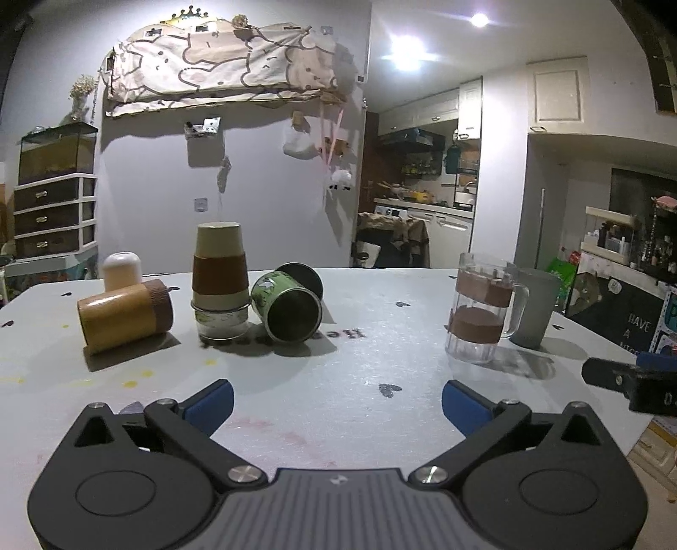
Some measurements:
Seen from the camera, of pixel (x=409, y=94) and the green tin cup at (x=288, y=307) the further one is pixel (x=409, y=94).
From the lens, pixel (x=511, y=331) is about 17.3 in away.
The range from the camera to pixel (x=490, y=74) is 60.2 in.
